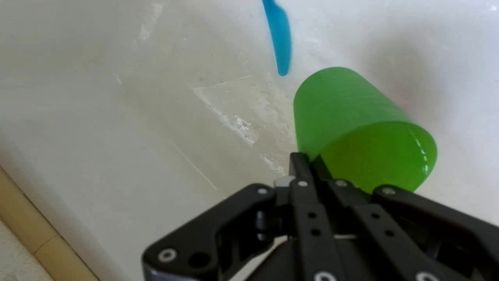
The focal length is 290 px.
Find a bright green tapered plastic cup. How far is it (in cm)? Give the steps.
Pixel: (376, 149)
Edges: (298, 88), (419, 184)
Span in the image = sqrt((419 - 298)^2 + (184 - 88)^2) = 154 px
Actual span ≈ 10.0 cm
Distance from the camera = focal length * actual span / span in the image = 290 * 10.0 / 154 = 18.8 cm
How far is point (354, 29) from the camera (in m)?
0.306
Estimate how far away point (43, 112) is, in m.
0.331
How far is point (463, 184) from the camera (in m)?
0.304
